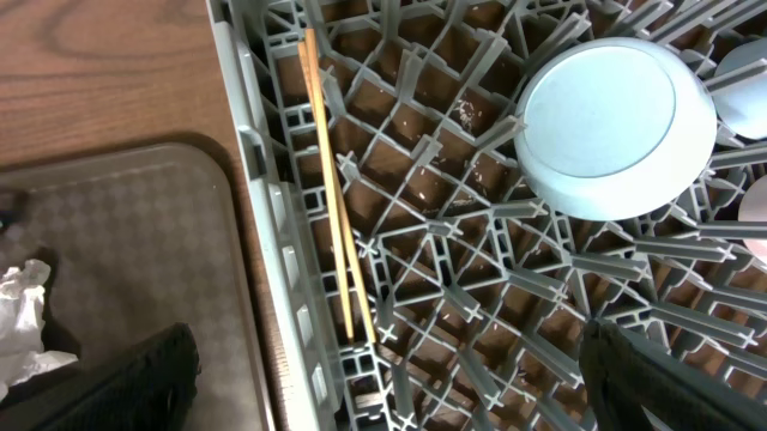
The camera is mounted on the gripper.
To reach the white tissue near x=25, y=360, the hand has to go left.
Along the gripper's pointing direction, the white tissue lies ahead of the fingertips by 15.4cm.
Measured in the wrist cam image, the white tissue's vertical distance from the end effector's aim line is 16.0cm down.
